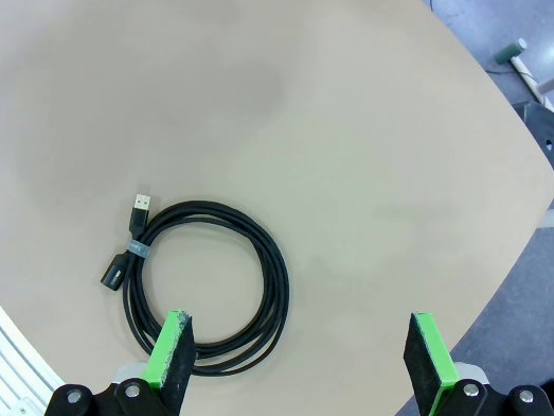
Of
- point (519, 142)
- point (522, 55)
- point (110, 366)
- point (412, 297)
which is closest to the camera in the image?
point (110, 366)

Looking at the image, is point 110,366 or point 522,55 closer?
point 110,366

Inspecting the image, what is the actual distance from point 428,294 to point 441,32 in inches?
12.67

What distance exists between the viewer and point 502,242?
406mm

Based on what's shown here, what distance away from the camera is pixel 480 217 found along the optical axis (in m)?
0.403

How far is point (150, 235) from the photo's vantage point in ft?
1.077

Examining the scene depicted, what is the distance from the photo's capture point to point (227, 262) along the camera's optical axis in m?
0.351

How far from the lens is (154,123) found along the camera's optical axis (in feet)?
1.157

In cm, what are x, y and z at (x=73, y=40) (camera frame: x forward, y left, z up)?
(34.6, 21.9, 18.1)

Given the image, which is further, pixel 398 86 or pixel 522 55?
pixel 522 55

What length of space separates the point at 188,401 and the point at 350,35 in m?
0.419

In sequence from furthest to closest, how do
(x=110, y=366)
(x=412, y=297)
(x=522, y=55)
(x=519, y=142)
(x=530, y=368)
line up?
(x=522, y=55), (x=530, y=368), (x=519, y=142), (x=412, y=297), (x=110, y=366)

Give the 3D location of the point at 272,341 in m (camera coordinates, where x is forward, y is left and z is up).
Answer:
(0.348, 0.004, -0.126)

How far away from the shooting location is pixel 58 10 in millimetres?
346

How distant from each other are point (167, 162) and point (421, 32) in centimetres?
33.4

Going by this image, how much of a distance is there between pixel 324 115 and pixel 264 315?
8.12 inches

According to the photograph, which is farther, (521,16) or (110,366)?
(521,16)

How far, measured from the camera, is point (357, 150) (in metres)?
0.384

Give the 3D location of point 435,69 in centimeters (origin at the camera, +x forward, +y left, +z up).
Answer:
(41.3, -18.9, 16.7)

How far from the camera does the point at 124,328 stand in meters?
0.328

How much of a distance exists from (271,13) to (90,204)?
274 mm

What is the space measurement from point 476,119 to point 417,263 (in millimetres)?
195

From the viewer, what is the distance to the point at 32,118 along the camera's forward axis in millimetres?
332
